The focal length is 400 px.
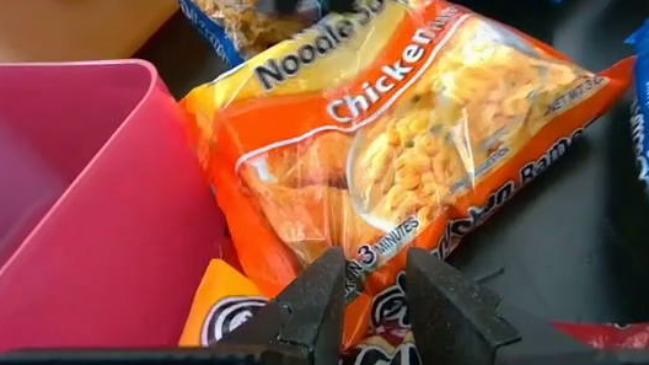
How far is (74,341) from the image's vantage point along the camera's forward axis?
95 mm

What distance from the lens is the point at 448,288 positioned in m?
0.078

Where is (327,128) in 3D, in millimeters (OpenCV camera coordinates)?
(1, -17, 130)

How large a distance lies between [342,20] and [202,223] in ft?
0.300

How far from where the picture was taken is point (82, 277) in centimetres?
9.4

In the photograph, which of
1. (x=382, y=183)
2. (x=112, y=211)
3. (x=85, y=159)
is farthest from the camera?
(x=85, y=159)

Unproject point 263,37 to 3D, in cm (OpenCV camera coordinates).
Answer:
(-3.0, -7.1, 19.9)

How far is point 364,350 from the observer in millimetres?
100

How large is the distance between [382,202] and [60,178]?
0.155 m

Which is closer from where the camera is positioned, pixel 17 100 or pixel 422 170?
pixel 422 170

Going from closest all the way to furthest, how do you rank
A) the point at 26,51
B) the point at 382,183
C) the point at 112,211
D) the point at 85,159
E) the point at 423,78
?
the point at 112,211
the point at 382,183
the point at 423,78
the point at 85,159
the point at 26,51

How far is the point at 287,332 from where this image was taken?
0.062 meters

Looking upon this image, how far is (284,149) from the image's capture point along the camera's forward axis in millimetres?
124

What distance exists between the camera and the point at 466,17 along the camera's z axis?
0.155 m

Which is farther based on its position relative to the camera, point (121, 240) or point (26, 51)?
point (26, 51)

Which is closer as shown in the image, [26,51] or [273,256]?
[273,256]

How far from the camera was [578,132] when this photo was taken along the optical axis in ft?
0.446

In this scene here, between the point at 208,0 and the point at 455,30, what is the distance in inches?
4.65

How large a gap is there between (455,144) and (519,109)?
0.026m

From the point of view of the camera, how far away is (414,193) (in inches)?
4.64

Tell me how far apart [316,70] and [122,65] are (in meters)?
0.062

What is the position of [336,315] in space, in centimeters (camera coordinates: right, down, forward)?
(0.2, 2.7, 8.2)

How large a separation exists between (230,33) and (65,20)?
103 millimetres
